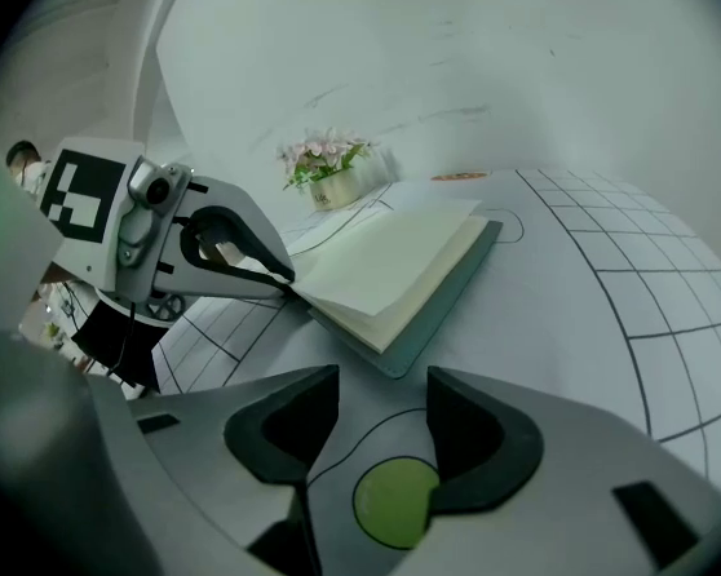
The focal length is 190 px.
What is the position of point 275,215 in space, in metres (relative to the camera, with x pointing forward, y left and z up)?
(0.829, 0.392, 0.326)

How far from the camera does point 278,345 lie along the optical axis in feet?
0.578

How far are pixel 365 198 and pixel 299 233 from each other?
0.178 meters

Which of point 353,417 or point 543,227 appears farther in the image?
point 543,227

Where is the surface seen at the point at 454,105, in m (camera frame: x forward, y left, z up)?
(0.288, -0.195, 0.396)

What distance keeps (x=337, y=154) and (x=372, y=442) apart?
1.460 feet

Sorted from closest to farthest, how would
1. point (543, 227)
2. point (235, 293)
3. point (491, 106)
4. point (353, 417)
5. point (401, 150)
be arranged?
point (353, 417) → point (235, 293) → point (543, 227) → point (491, 106) → point (401, 150)

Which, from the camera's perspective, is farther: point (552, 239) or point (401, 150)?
point (401, 150)

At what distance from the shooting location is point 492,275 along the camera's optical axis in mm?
146

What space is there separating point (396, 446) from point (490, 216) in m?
0.263

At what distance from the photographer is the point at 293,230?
43.3 cm

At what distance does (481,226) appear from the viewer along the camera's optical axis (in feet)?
0.493

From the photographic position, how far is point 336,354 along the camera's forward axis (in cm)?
14.8

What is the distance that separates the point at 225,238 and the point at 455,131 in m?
0.483

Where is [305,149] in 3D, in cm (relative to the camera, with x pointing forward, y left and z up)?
(33.1, 11.6, 27.3)

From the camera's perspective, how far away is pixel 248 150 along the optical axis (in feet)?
2.109

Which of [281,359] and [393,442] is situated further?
[281,359]

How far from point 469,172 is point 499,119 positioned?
139mm

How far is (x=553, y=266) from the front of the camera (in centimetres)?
12.4

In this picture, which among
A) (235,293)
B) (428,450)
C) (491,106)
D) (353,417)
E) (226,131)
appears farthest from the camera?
(226,131)

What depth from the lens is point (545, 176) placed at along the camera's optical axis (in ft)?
0.801

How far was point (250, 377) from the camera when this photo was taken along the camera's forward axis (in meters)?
0.159

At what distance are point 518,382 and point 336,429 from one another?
110mm
